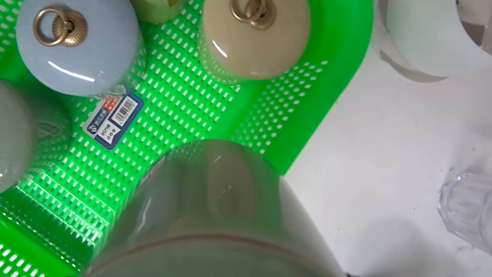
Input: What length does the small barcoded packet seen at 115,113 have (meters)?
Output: 0.056 m
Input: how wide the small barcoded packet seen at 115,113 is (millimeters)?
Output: 35 mm
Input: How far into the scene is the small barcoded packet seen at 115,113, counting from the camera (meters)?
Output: 0.288 m
